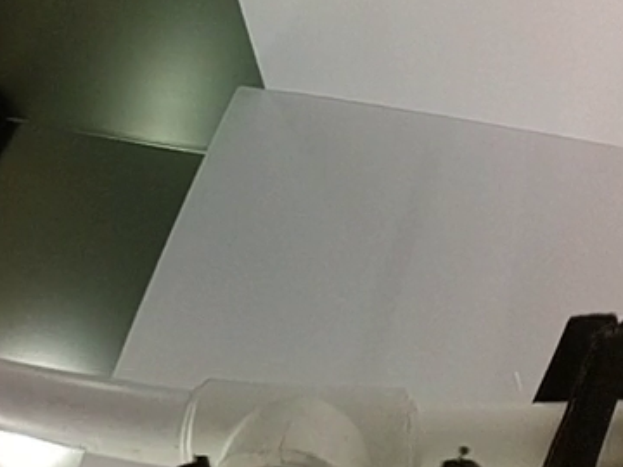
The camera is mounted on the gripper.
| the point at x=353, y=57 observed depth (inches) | 33 |
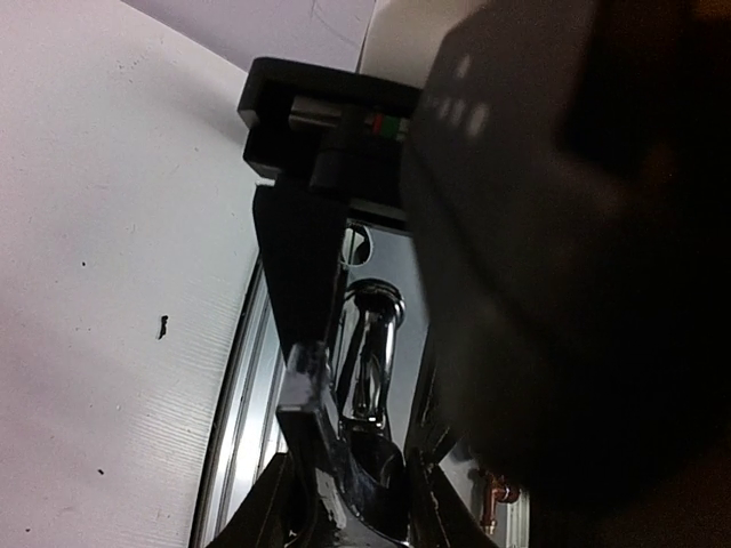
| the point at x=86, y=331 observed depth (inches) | 12 |
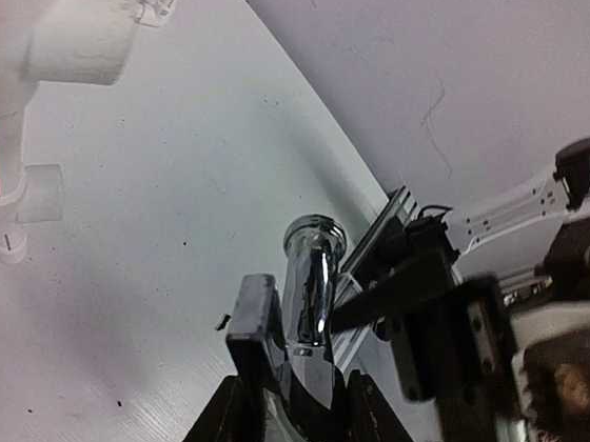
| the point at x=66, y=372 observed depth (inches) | 11 |
